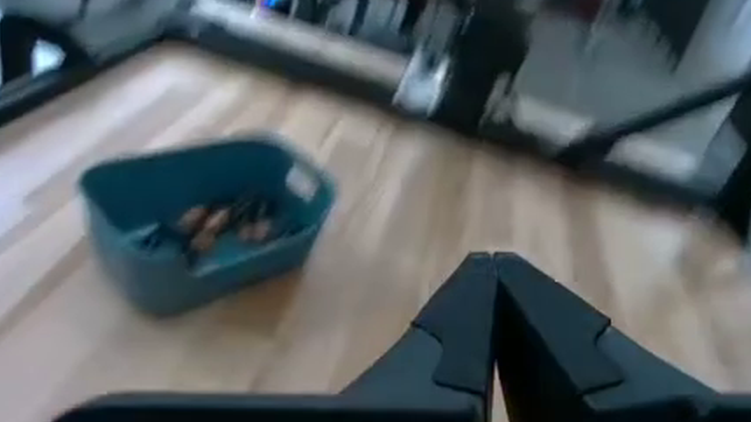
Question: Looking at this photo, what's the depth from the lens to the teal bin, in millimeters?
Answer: Approximately 396 millimeters.

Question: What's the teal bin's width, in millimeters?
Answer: Approximately 155 millimeters.

